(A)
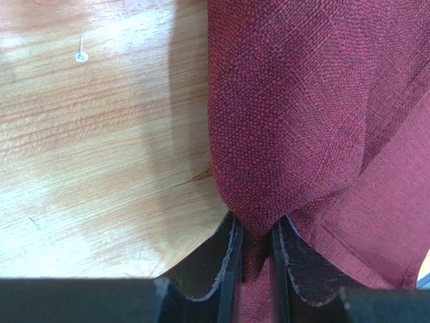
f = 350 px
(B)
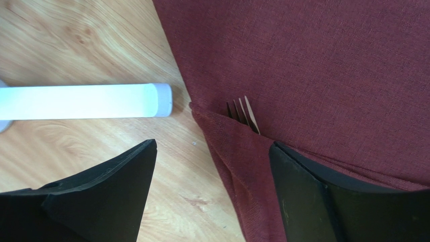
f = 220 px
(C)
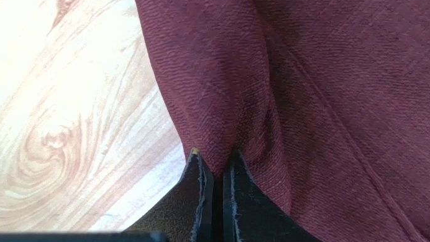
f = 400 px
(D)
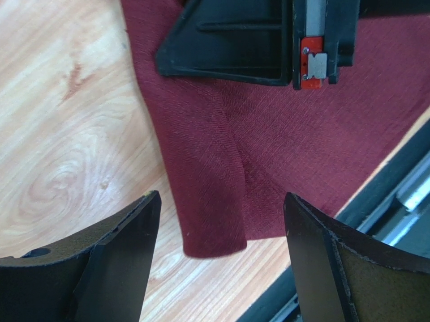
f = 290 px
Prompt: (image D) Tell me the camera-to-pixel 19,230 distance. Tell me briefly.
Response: Looking through the camera, pixel 19,230 is about 18.8 cm away.

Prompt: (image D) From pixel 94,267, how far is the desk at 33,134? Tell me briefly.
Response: A straight line from pixel 94,267 to the desk at 33,134 would be 14.2 cm long.

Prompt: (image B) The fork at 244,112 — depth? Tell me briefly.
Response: The fork at 244,112 has a depth from the camera of 20.4 cm.

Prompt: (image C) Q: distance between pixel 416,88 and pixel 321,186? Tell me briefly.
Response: In the real scene, pixel 416,88 and pixel 321,186 are separated by 4.8 cm, point to point.

